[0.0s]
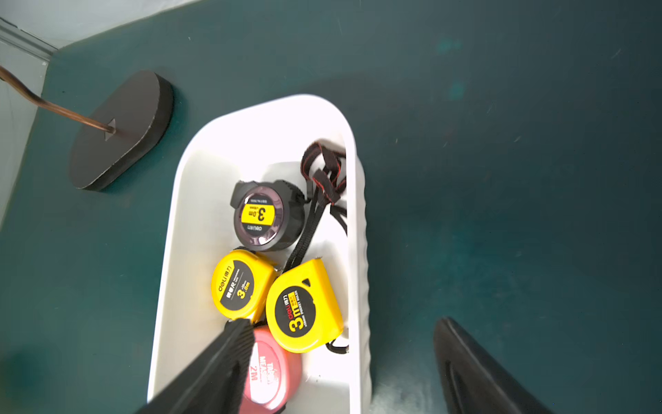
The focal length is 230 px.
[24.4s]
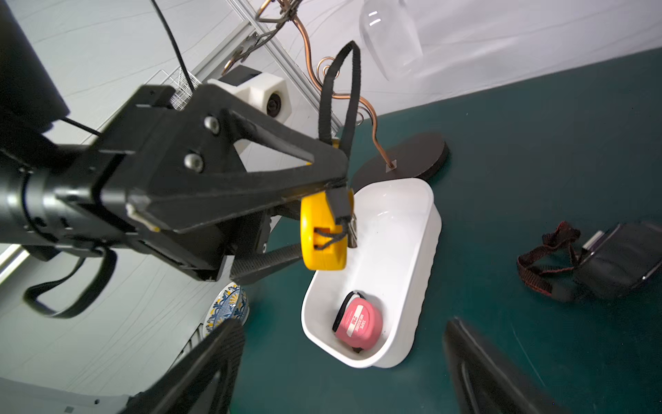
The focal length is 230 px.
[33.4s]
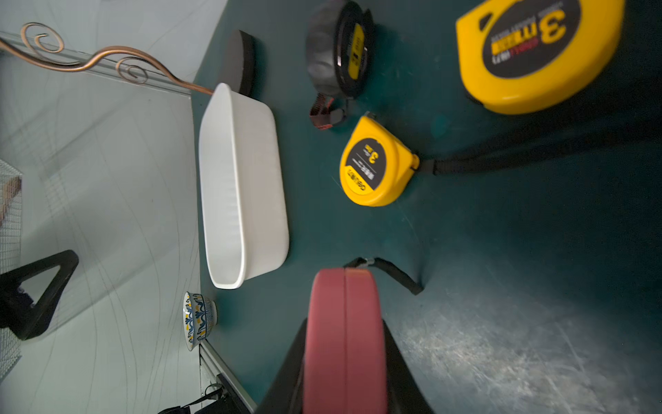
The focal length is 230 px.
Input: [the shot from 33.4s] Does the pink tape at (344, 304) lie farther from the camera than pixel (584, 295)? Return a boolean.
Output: False
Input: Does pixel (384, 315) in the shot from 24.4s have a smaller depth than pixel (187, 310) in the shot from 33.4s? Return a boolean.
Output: True
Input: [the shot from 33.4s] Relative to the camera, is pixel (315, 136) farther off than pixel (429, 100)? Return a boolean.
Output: True
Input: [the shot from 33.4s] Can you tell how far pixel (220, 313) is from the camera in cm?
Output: Around 52.0 cm.
